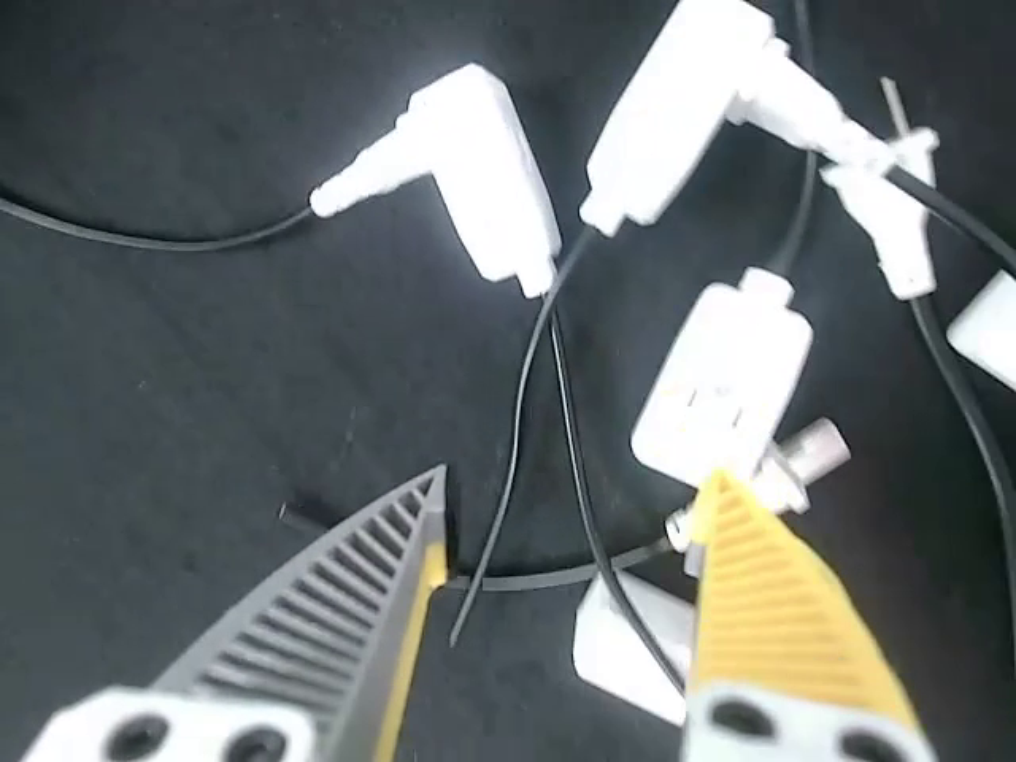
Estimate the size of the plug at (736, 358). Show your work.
Physical size ≈ 5.6 cm
Edges: (682, 480), (775, 274)
Apparent size = √((775 - 682)² + (480 - 274)²) = 226 px
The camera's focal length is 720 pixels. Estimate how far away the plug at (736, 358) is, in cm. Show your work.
Distance from the camera = focal length × physical size / apparent size = 720 × 5.6 / 226 = 17.8 cm
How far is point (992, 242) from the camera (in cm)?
16.7
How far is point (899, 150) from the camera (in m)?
0.166
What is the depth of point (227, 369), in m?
0.221
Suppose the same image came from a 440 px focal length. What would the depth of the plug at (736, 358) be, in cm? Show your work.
Distance from the camera = focal length × physical size / apparent size = 440 × 5.6 / 226 = 10.9 cm
